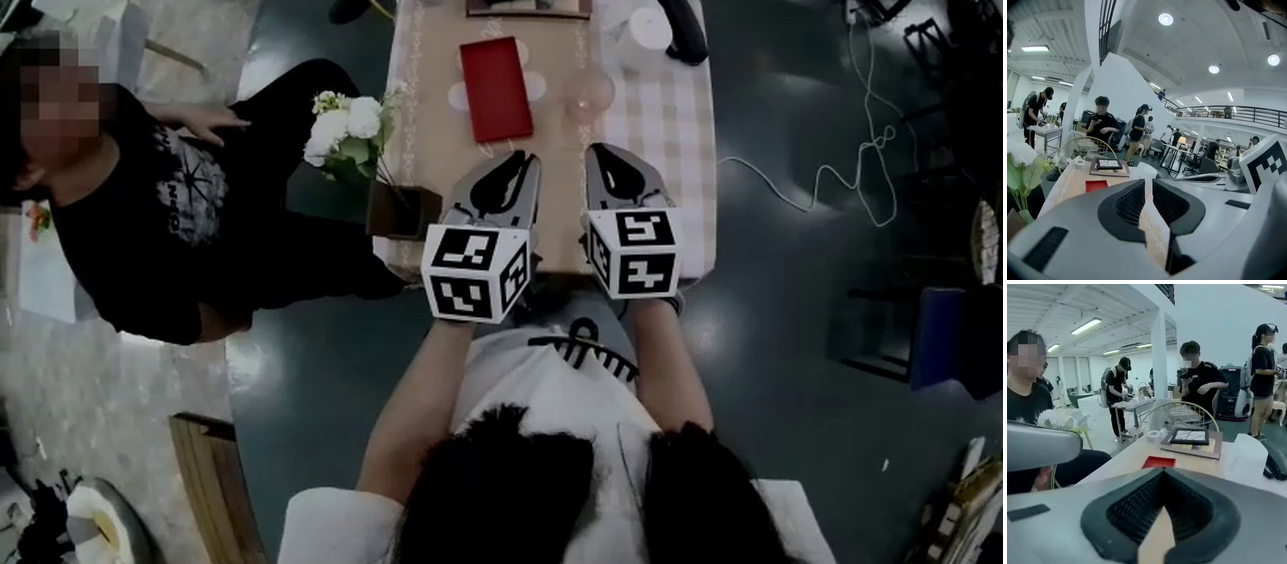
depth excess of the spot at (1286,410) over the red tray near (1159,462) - 1.11 metres.
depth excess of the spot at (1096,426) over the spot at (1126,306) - 1.12 metres.
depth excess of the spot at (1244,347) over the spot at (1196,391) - 0.71 metres.
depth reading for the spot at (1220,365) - 2.42 metres.
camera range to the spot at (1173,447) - 0.50 metres.
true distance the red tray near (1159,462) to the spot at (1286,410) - 2.72 metres.
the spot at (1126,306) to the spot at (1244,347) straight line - 2.76 metres.
